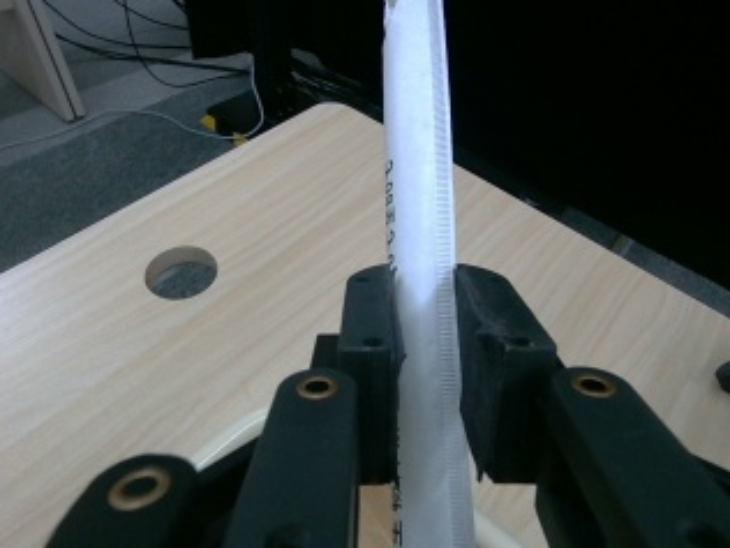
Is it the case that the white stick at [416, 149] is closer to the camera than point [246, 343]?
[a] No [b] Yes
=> [b]
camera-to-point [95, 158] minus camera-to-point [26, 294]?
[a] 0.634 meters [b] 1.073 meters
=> [b]
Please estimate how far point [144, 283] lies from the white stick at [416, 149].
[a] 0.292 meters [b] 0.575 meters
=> [a]
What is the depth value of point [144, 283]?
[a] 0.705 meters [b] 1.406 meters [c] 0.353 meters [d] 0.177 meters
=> [c]
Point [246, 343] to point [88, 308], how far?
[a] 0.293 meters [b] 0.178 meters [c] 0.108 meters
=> [c]
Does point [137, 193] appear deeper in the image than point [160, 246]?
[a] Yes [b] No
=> [a]
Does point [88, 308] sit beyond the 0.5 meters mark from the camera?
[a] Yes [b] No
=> [b]
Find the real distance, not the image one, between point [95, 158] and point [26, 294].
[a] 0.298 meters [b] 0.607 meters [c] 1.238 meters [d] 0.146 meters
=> [c]
